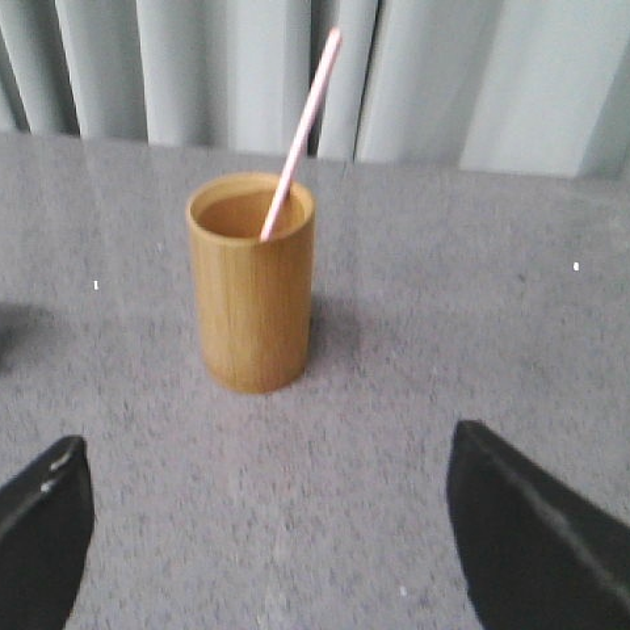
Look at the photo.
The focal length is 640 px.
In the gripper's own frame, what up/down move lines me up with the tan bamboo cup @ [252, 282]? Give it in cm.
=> down by 5.5 centimeters
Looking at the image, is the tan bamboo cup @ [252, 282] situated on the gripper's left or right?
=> left
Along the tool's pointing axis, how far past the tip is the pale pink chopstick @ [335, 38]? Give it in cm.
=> 32.9 centimeters
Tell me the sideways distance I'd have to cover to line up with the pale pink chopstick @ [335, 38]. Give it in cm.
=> right by 3.7 centimeters
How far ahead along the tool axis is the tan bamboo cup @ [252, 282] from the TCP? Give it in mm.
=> 267 millimeters
